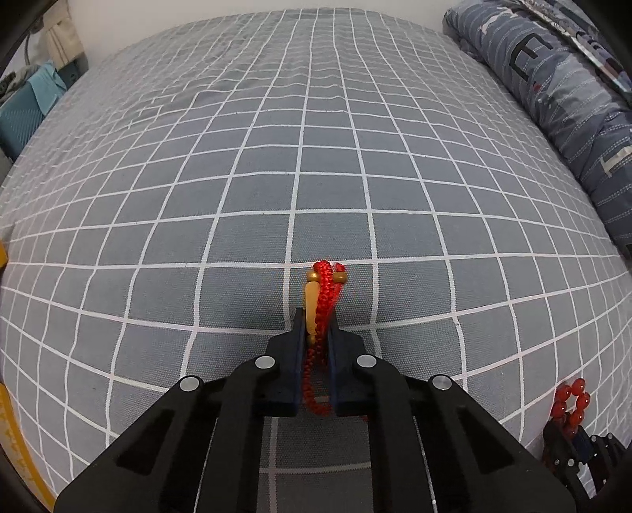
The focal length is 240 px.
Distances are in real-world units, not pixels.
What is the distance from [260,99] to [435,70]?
39.4 cm

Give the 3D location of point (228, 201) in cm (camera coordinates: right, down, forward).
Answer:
(-5.8, -4.0, 15.5)

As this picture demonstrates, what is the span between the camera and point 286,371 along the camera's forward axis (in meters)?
0.076

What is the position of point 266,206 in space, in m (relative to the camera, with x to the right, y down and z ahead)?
(-0.031, -0.034, 0.153)

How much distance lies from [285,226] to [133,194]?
14.2 centimetres

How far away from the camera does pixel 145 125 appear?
0.220 metres

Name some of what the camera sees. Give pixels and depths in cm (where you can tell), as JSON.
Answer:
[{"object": "rolled blue patterned quilt", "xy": [553, 79]}, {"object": "red braided cord bracelet", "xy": [326, 292]}, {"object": "bead bracelet", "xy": [571, 399]}, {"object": "white grid", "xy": [316, 158], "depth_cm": 18.1}]

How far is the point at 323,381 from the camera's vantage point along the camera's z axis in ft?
0.338

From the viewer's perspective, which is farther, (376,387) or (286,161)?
(286,161)

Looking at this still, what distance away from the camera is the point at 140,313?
0.113 meters

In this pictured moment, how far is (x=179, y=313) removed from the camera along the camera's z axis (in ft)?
0.376

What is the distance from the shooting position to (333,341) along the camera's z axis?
0.294 ft

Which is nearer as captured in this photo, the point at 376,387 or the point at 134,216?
the point at 376,387

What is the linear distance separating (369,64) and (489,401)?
1.594ft

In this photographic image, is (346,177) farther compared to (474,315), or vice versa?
(346,177)

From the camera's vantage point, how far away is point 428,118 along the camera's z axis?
23.9 cm

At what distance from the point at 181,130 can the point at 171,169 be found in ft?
0.230

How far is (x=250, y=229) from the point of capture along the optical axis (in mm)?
143
